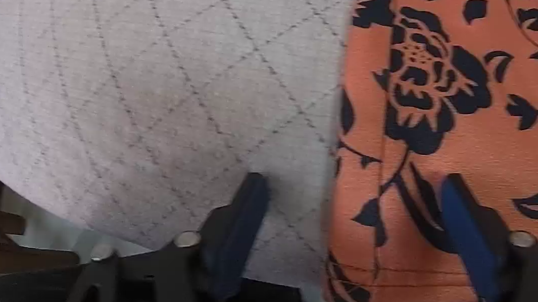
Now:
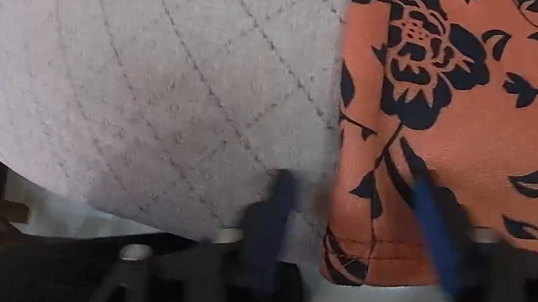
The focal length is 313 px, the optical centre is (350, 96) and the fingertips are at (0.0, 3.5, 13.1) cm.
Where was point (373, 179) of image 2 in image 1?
[377, 206]
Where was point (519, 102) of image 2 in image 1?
[522, 124]
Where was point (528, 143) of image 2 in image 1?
[531, 165]
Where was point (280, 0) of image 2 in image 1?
[280, 23]
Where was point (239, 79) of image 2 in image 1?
[239, 104]
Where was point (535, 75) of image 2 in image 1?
[537, 96]
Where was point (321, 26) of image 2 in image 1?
[322, 50]
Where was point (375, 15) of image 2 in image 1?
[377, 38]
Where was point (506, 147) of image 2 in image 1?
[510, 170]
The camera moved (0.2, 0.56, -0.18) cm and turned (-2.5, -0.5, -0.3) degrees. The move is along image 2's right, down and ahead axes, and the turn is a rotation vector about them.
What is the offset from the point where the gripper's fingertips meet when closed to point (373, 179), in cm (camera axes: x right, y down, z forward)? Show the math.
In image 1: (377, 206)
Lens distortion: too large to triangulate
Estimated depth ≈ 12.1 cm
Right of the camera = (x - centre x) * depth / focal length = (373 - 350) * 12.1 / 313 = 0.9 cm
Down from the camera = (y - centre y) * depth / focal length = (179 - 96) * 12.1 / 313 = 3.2 cm
From the fingertips = (right, down, depth) - fingertips = (0.9, 3.2, 12.1) - (0.0, 3.5, 13.1) = (0.9, -0.3, -1.0) cm
Between the fingers? yes
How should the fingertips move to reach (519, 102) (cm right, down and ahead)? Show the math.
In image 1: (522, 124)
Lens distortion: too large to triangulate
Estimated depth ≈ 14.7 cm
Right of the camera ≈ 8.9 cm
Down from the camera ≈ 0.3 cm
From the fingertips = (right, down, depth) - fingertips = (8.9, 0.3, 14.7) - (0.0, 3.5, 13.1) = (8.9, -3.2, 1.6) cm
Between the fingers? no
